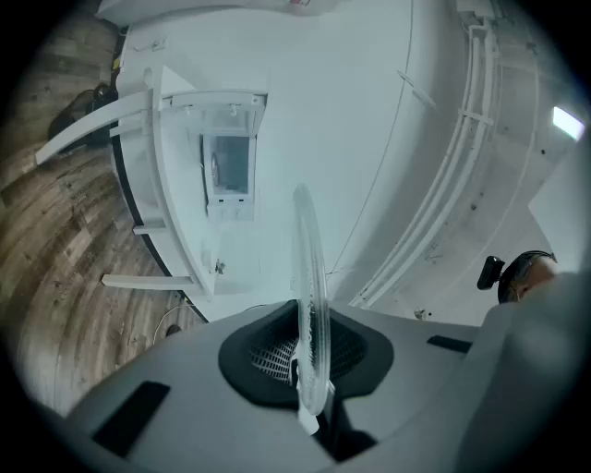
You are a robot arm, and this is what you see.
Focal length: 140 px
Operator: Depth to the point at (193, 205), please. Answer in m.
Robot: 0.497 metres
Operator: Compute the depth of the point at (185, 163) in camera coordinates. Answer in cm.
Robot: 39.3 centimetres
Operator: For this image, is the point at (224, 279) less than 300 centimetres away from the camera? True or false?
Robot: true
